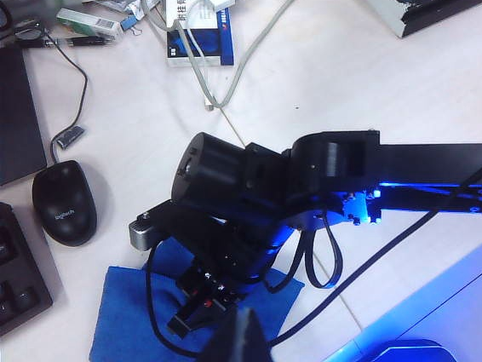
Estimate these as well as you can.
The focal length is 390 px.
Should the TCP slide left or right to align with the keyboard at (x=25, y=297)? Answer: Hmm, left.
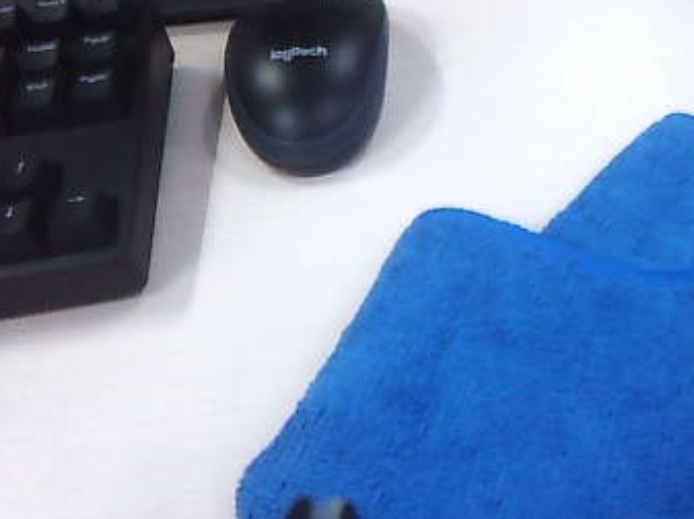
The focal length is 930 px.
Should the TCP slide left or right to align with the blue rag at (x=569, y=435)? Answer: Hmm, right.
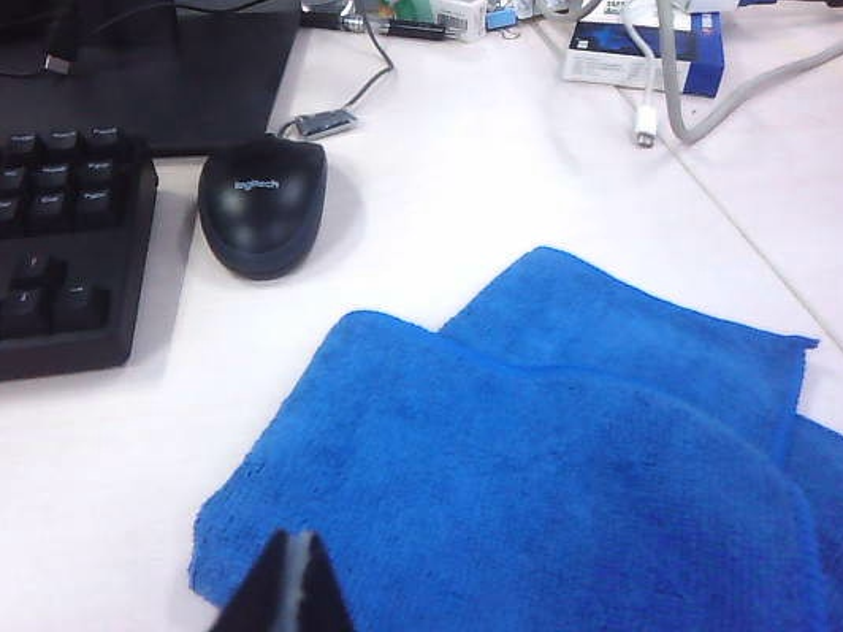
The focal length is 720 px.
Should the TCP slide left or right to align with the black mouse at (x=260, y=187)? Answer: Hmm, left.
